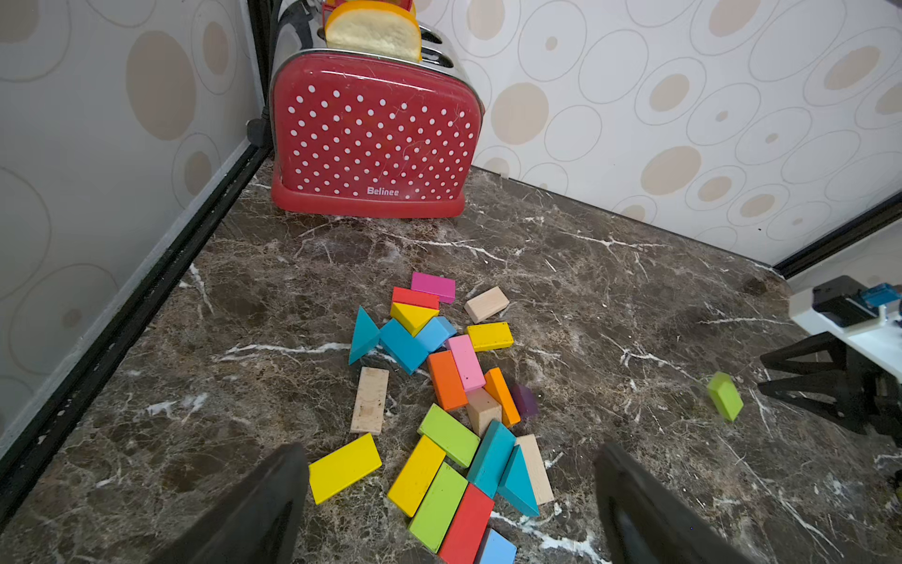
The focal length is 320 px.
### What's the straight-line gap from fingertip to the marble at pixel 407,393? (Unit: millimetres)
I'd put it at 267 millimetres.

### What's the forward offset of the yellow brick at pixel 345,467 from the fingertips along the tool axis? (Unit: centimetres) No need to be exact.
Roughly 12 centimetres.

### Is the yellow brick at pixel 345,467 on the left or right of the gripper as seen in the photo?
left

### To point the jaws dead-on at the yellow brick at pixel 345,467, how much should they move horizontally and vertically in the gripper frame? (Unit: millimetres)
The gripper should go 92 millimetres to the left and 180 millimetres down.

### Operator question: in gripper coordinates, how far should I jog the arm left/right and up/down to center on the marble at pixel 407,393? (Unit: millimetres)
To center the marble at pixel 407,393 on the tool axis, the gripper moves 44 millimetres to the left and 174 millimetres down.

